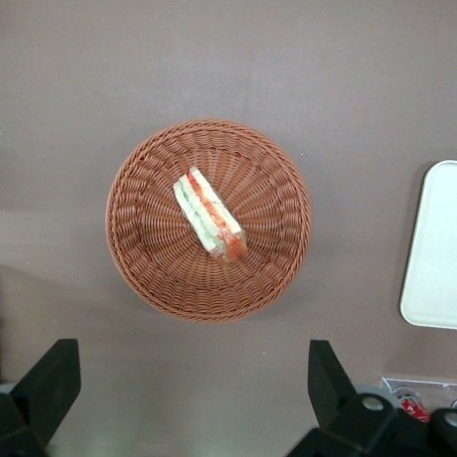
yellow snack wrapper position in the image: Not in this picture.
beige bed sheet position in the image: No beige bed sheet visible.
basket position in the image: (134, 261)
